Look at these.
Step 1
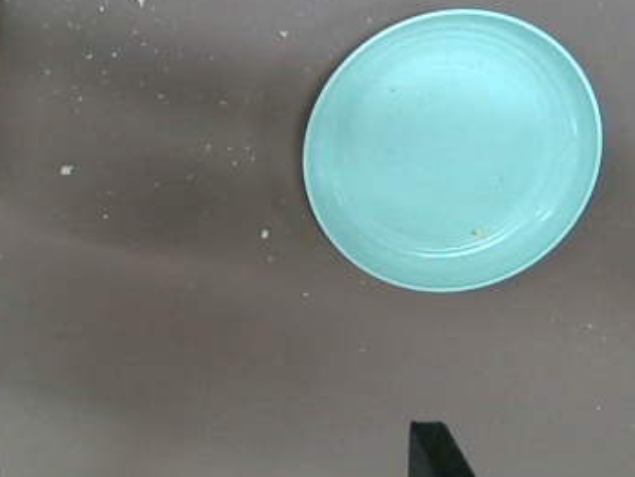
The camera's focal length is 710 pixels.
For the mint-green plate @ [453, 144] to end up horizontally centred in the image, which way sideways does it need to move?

left

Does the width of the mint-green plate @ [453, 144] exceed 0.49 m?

no

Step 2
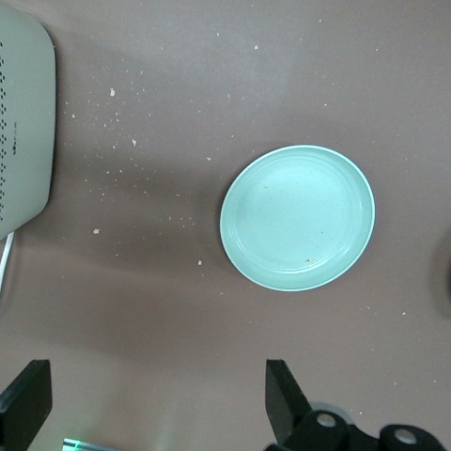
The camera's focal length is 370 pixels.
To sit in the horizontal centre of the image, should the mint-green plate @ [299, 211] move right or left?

left

